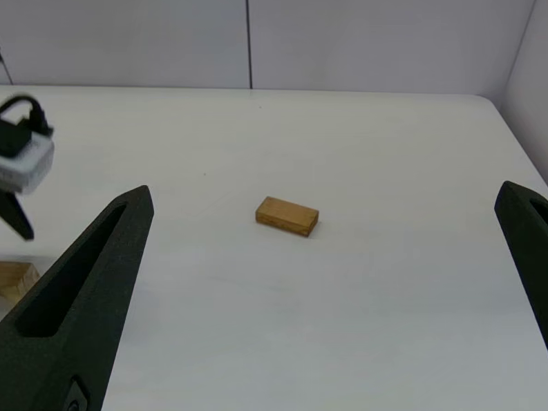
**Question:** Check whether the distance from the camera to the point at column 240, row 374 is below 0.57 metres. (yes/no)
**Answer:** yes

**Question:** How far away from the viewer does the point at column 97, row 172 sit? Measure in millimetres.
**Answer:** 545 millimetres, roughly.

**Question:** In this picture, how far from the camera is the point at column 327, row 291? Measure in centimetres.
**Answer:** 38.8 centimetres from the camera.

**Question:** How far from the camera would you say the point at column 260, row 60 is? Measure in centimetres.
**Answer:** It's 68.4 centimetres away.

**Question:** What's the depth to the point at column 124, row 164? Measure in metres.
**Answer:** Maybe 0.558 metres.

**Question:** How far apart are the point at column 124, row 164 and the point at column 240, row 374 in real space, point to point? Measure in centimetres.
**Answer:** Approximately 33.3 centimetres.

